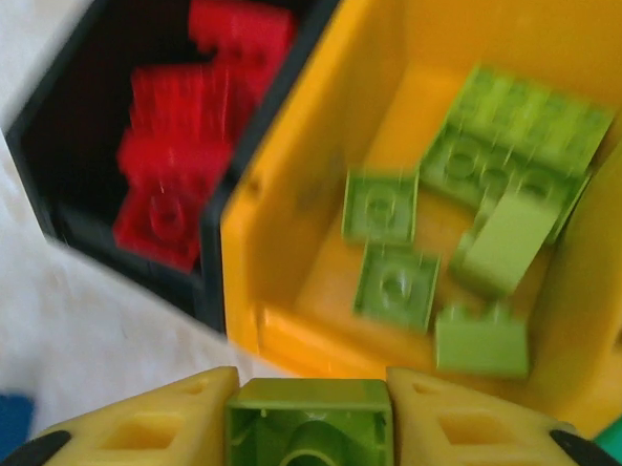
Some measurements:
**Distance of the spot at pixel (613, 85) from the lens? Round it.**
0.17 m, roughly.

**Range to the lime-green studded plastic brick at (308, 443)? Round it.**
The lime-green studded plastic brick at (308, 443) sits about 0.07 m away.

**What distance separates the glossy orange-yellow open-top plastic bin at (285, 238) from the camera? Round it.**
It's about 0.16 m away.

**Could you estimate how far the lime bricks at (395, 280) is from the camera? Round it.**
It's about 0.17 m away.

**Find the distance between the lime-green studded plastic brick at (308, 443) and the glossy orange-yellow open-top plastic bin at (285, 238). Round it.**
My estimate is 0.10 m.

**dist the spot at pixel (505, 0) to the lime bricks at (395, 280)? Round it.**
It comes to 0.12 m.

**Does the camera see the spot at pixel (181, 325) from a shorter distance than the spot at pixel (505, 0)?**
No.

**If I'm looking through this camera, how far away is the spot at pixel (55, 23)? Round it.**
About 0.31 m.

